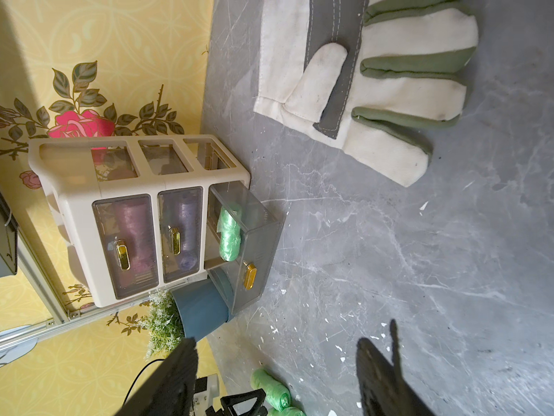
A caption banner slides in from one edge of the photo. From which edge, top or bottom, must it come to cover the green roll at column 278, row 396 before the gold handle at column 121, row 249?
bottom

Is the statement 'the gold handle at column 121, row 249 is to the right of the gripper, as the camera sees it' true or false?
false

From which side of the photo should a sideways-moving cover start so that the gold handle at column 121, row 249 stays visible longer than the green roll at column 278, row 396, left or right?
right

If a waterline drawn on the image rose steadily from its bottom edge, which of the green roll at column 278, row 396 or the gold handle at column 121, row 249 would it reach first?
the green roll

